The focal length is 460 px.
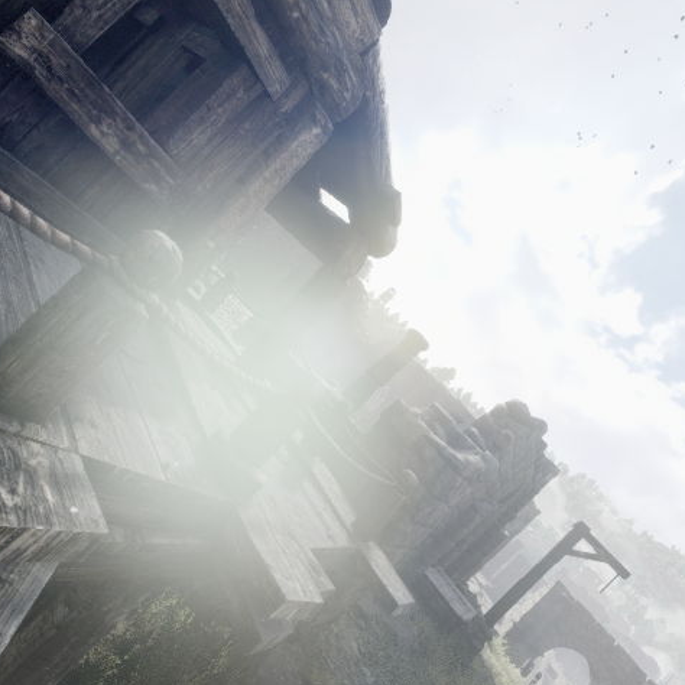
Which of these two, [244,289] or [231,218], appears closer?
[231,218]

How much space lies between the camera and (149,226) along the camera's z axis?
386 centimetres

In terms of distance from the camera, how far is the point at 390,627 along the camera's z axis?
895cm

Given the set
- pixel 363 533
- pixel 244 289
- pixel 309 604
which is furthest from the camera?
pixel 244 289

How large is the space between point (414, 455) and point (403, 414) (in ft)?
1.98

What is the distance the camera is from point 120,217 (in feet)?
12.1

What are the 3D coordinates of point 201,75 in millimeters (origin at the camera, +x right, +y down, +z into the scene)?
(-1095, -2085, 3600)

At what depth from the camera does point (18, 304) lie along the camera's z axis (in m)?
2.12

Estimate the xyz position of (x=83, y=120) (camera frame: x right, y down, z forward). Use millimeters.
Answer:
(-1683, -1446, 3032)

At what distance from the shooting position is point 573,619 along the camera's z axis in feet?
91.2

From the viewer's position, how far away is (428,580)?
13893 mm

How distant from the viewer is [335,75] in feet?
12.8

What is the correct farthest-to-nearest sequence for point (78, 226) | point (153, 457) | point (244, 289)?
point (244, 289) > point (78, 226) > point (153, 457)

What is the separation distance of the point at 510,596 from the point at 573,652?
70442mm

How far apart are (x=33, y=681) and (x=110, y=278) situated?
252cm

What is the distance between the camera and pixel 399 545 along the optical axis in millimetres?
6390

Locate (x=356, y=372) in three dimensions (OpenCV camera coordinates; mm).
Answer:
(1256, 2547, 40456)

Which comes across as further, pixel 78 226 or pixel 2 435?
pixel 78 226

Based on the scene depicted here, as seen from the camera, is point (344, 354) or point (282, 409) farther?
point (344, 354)

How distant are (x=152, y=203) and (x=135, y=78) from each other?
2.52 metres

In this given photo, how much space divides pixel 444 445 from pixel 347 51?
16.0 feet

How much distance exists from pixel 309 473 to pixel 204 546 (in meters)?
2.42

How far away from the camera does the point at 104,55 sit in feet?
20.5
